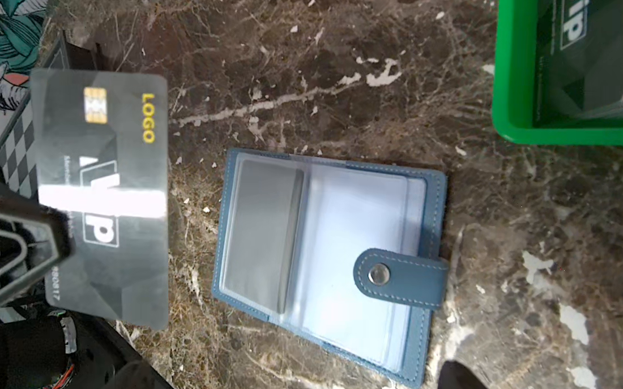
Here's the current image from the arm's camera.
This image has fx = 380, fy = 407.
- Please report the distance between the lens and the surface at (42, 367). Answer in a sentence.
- The camera sees the surface at (42, 367) at a depth of 0.354 m.
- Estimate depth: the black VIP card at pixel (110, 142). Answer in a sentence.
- The black VIP card at pixel (110, 142) lies at roughly 0.126 m from the camera.
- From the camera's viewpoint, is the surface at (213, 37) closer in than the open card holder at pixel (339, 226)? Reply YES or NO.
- NO
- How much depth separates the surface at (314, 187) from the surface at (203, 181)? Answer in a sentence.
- The offset in depth of the surface at (203, 181) relative to the surface at (314, 187) is 0.070 m.
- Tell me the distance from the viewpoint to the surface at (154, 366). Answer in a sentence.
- From the viewpoint of this photo, the surface at (154, 366) is 0.324 m away.
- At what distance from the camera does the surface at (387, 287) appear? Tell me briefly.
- The scene depth at the surface at (387, 287) is 0.182 m.
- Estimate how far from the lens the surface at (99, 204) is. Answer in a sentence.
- The surface at (99, 204) appears at a camera distance of 0.132 m.
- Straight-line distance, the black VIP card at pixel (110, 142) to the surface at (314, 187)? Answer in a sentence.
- The distance separating the black VIP card at pixel (110, 142) and the surface at (314, 187) is roughly 0.129 m.
